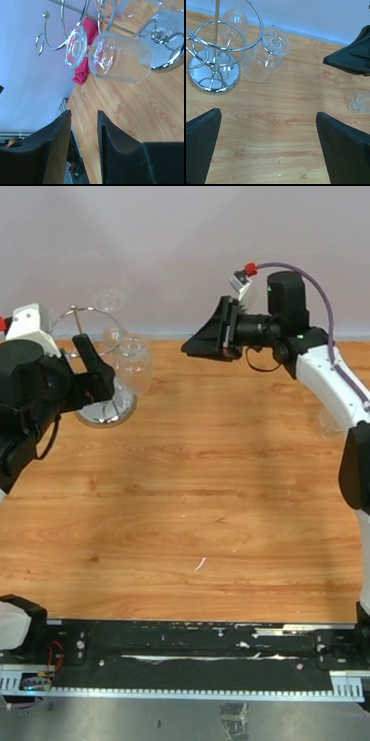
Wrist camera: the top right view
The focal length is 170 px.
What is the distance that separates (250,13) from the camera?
57.6 centimetres

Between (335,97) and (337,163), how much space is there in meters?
0.55

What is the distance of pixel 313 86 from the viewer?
603mm

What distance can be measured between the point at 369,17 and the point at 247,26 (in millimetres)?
488

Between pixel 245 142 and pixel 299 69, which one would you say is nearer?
pixel 245 142

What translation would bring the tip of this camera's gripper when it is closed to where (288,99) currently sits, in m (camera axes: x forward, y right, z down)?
(0.395, 0.044, 0.006)

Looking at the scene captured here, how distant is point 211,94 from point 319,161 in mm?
381

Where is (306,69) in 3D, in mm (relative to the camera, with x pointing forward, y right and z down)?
(615, 102, -81)

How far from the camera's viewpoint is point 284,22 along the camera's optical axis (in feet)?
2.07

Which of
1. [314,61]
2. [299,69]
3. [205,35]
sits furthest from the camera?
[314,61]

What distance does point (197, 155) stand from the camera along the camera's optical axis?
10.0cm

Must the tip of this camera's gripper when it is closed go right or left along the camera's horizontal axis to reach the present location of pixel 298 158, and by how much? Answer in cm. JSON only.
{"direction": "right", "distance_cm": 6.8}

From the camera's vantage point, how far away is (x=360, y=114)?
0.65 metres

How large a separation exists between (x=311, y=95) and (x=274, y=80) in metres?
0.14

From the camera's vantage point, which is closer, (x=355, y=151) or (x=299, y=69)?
(x=355, y=151)

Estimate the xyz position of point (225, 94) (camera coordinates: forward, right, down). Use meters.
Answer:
(0.466, -0.151, 0.007)

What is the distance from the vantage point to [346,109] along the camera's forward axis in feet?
2.06

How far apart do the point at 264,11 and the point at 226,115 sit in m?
0.38

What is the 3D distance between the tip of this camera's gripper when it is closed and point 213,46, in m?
0.14

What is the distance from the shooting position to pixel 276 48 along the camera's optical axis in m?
0.29

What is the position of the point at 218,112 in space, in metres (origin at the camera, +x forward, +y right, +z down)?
(0.141, -0.052, 0.018)

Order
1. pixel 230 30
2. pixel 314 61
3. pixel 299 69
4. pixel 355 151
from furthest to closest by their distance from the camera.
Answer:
pixel 314 61 > pixel 299 69 > pixel 230 30 > pixel 355 151

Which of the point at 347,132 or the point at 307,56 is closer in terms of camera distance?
the point at 347,132

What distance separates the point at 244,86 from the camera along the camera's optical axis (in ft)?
1.63

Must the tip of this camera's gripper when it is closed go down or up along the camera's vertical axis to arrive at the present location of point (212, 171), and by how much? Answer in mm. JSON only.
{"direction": "down", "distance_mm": 175}

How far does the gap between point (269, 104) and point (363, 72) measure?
27.5 centimetres

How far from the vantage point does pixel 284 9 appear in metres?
0.57
